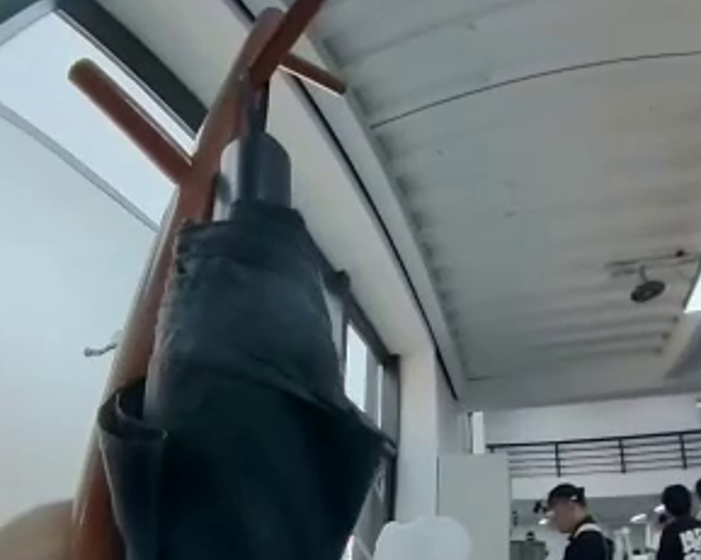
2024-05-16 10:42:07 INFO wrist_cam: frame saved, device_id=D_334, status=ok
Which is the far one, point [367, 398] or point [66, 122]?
point [367, 398]
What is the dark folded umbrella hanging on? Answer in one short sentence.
The dark umbrella is hanging on a brown wooden coat stand.
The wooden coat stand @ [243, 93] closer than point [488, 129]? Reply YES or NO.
YES
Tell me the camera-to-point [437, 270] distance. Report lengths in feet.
about 8.0 feet
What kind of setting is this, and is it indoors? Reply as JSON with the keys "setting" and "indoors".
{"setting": "large room with a white ceiling and windows", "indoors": true}
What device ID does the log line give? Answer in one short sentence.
The device ID in the log line is D_334.
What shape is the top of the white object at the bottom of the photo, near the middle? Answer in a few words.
Rounded, with smooth curved edges
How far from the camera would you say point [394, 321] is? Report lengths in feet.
about 7.7 feet
